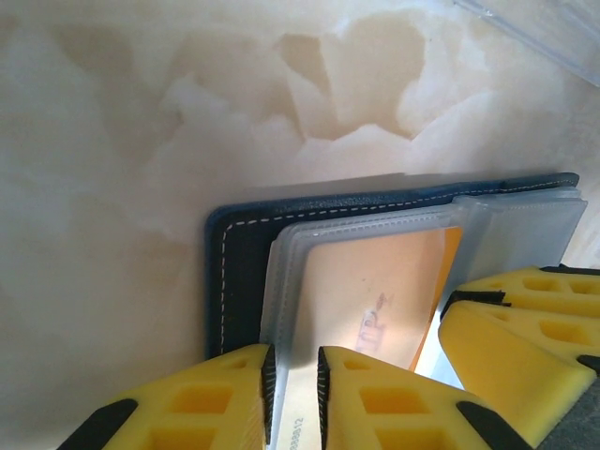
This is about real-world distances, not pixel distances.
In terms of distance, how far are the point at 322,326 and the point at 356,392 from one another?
2.9 centimetres

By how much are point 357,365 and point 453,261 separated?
51 mm

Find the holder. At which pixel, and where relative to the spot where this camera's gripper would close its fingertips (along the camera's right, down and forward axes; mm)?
(239,272), offset (-13, -25, -14)

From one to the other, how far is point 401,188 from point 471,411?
0.195 ft

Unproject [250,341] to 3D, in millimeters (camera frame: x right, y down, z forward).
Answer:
(-10, 28, 89)

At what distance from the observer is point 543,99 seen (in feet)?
0.405

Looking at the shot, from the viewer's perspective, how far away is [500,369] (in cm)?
9.7

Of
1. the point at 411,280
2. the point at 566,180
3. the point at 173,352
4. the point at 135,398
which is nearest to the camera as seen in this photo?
the point at 135,398

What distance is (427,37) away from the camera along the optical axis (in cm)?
8.6

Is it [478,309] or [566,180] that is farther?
[566,180]

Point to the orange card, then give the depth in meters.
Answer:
(376,281), 0.098 meters

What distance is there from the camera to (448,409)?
0.061 meters

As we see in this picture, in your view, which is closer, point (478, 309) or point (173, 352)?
point (173, 352)

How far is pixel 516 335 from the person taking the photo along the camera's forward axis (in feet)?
0.308

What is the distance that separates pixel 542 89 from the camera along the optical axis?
120mm

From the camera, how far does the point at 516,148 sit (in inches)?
4.99

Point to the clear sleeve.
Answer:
(281, 272)

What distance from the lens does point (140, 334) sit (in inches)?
3.06

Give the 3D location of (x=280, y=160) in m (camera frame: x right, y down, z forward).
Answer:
(-0.003, -0.014, 0.079)

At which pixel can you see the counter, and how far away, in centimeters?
[112,188], 6.3 centimeters

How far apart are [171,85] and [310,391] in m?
0.087
